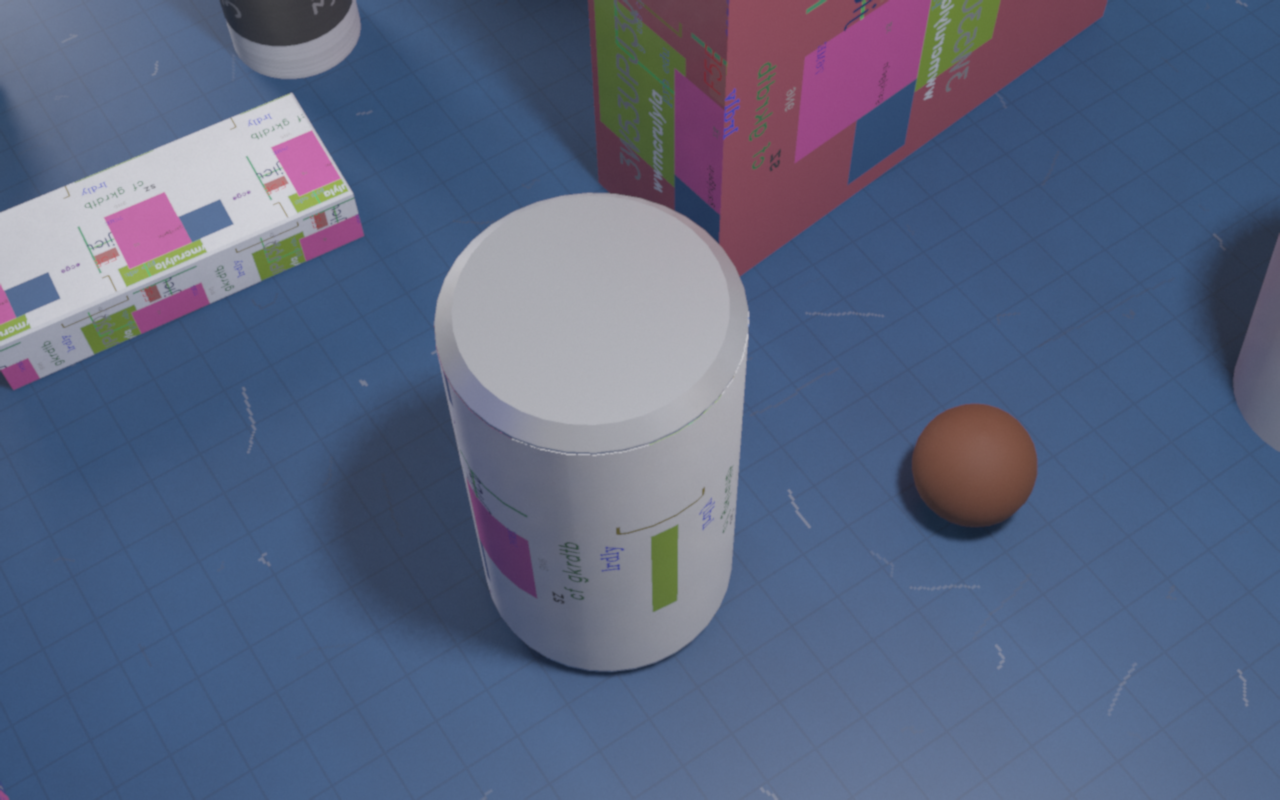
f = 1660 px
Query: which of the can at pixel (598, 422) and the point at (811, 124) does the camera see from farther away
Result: the point at (811, 124)
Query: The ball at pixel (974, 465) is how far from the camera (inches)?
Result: 16.9 inches
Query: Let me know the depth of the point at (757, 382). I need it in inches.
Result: 18.9 inches
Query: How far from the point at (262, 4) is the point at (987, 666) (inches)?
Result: 11.6 inches
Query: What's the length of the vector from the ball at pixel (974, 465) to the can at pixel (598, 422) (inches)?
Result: 5.4 inches
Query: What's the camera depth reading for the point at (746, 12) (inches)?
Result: 15.8 inches
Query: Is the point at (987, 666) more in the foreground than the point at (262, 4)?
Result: yes
